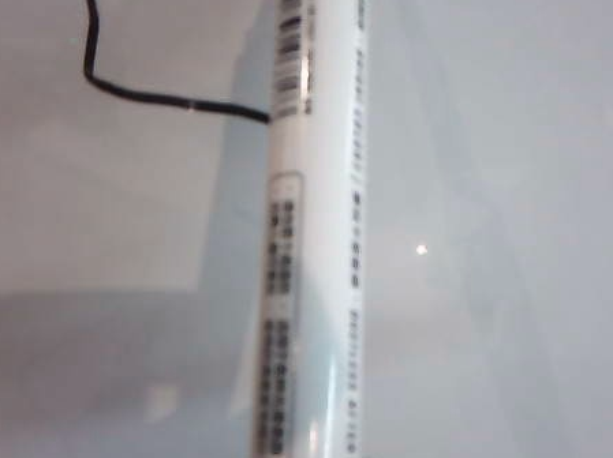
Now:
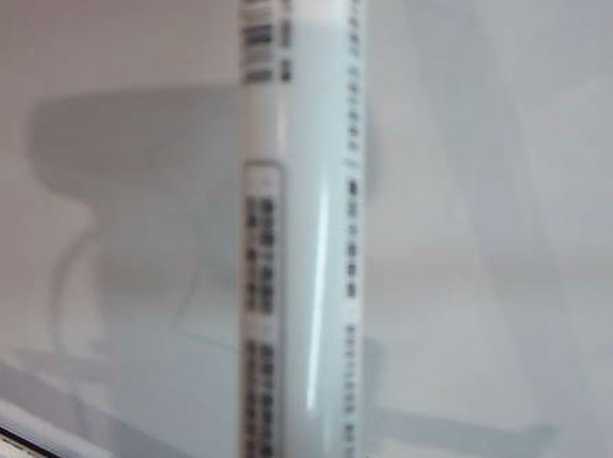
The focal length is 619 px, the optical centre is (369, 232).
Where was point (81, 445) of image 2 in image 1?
out of view
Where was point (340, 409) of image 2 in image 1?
moved
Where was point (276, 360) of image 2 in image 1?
moved
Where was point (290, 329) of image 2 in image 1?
moved
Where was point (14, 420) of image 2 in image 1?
out of view
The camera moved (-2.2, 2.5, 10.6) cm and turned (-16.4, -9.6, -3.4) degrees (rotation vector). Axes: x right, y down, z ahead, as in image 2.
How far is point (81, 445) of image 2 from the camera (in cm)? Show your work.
Same point in image 1: out of view, so can't triangulate
Estimated depth ≈ 36.7 cm
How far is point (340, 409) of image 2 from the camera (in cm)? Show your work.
Same point in image 1: it moved, so can't triangulate
Estimated depth ≈ 7.7 cm
